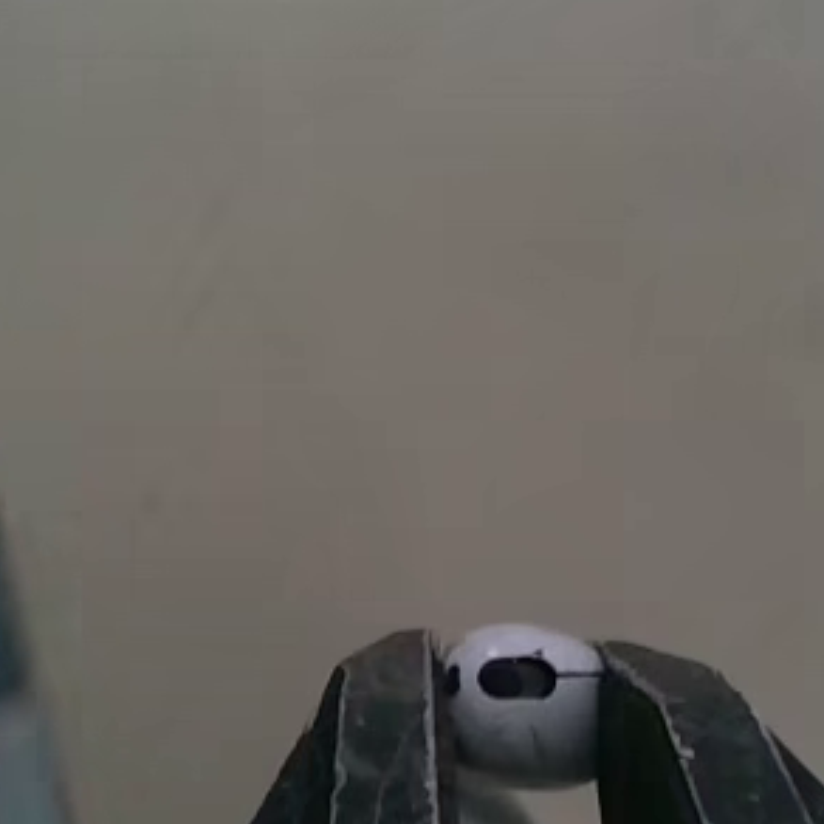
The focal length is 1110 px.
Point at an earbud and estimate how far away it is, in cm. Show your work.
Position in the image: (520, 684)
Edges: (514, 786), (527, 629)
Apparent size = √((527 − 514)² + (786 − 629)²) = 158 px
Actual size ≈ 1.4 cm
Depth = focal length × actual size ÷ apparent size = 1110 × 1.4 ÷ 158 = 9.8 cm
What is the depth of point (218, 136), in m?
0.154
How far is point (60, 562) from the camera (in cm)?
13.9
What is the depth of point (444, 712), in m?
0.086
